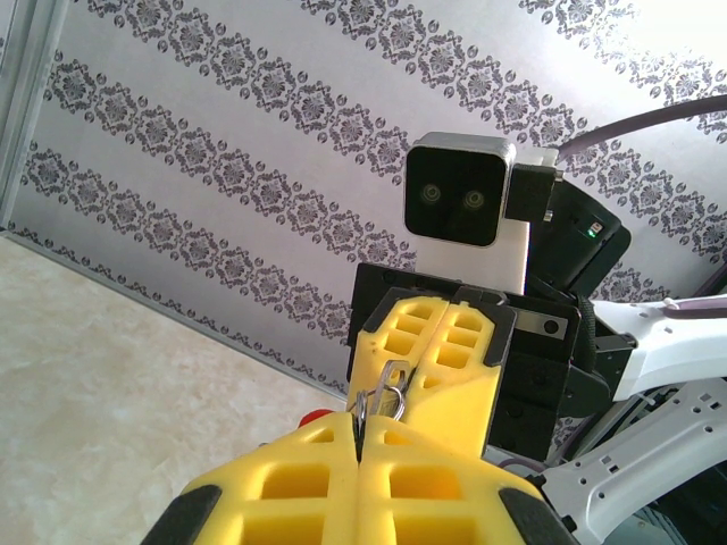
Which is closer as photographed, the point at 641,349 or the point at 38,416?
the point at 641,349

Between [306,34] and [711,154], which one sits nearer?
[306,34]

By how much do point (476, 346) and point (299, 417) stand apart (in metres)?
0.475

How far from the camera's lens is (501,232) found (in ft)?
0.644

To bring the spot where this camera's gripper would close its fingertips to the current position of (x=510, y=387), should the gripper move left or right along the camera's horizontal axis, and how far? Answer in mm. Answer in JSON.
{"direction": "right", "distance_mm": 67}

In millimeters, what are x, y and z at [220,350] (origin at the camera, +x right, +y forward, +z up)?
(-188, 623, -103)

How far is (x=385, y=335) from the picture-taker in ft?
0.526

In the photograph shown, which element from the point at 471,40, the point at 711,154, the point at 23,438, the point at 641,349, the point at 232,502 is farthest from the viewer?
the point at 711,154

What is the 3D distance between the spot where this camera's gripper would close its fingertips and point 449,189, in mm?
122

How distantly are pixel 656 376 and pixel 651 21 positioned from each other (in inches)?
19.27

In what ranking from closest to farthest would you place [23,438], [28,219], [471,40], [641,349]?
[641,349], [23,438], [471,40], [28,219]

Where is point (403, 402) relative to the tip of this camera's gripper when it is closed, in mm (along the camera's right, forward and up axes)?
(13, 39, -3)

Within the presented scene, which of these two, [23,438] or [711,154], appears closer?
[23,438]

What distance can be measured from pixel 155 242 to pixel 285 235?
0.203 meters

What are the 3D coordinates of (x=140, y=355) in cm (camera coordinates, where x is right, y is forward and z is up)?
(-26.0, 53.6, -9.6)

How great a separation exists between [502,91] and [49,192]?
66.7cm

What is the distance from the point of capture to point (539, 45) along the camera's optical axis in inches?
22.43

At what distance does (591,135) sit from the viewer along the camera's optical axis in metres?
0.219

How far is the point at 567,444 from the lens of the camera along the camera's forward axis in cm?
79.3

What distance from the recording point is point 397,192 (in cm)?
64.3

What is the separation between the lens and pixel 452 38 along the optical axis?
57.0 centimetres

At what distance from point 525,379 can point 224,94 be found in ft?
1.846

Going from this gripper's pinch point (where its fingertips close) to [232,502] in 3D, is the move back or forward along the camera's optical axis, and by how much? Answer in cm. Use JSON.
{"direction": "back", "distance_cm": 3.4}

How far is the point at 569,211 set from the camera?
24.5 cm

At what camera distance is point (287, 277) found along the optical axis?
2.280 feet

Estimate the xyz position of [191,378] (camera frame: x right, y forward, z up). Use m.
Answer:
(-0.202, 0.547, -0.126)

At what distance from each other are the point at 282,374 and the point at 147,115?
41.0cm
